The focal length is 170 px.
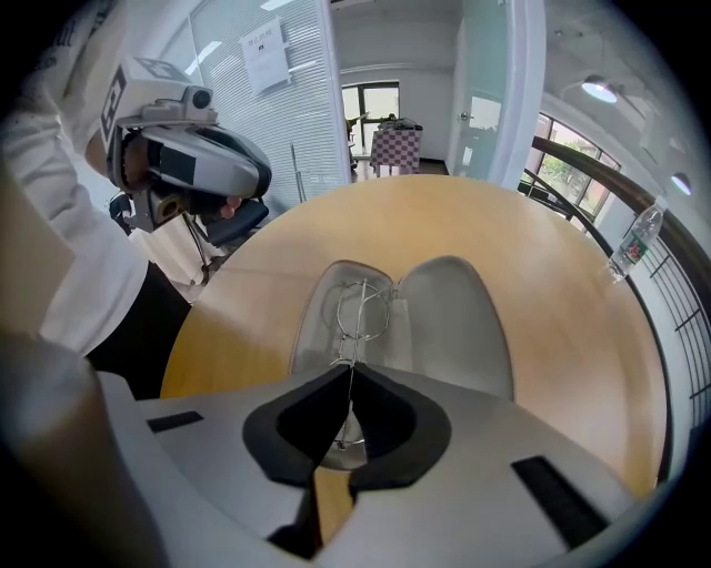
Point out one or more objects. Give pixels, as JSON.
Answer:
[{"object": "dark railing", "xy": [676, 269]}, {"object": "clear bottle", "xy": [631, 246]}, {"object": "glasses case", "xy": [457, 322]}]

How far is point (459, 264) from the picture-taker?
5.15 inches

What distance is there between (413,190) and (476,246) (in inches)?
9.38

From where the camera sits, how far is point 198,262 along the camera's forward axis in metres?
1.227

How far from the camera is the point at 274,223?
1.120 feet

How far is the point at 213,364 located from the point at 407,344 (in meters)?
0.209

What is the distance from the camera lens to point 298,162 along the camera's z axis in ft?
3.466

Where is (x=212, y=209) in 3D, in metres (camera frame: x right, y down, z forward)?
(-0.132, -0.067, 0.122)

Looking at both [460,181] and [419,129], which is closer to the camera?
[460,181]

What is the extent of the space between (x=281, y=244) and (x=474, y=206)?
0.408 meters

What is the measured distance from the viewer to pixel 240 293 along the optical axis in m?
0.212

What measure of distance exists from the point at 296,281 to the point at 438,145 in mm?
4289

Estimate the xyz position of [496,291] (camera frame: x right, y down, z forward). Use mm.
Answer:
(173, 13, 170)

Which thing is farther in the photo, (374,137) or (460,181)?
(374,137)

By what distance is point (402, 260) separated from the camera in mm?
220

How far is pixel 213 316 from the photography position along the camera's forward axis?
18.9 centimetres

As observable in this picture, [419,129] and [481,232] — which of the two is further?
[419,129]

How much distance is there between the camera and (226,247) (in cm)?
127.7
